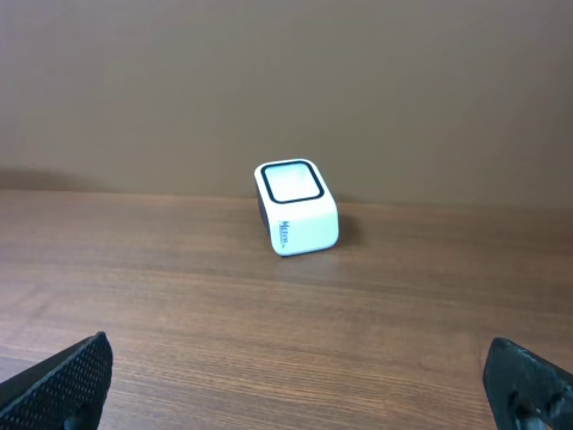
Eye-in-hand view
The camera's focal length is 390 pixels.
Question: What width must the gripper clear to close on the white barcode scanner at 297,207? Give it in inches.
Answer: around 3.7 in

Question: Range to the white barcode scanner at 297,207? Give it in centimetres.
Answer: around 48.2 cm

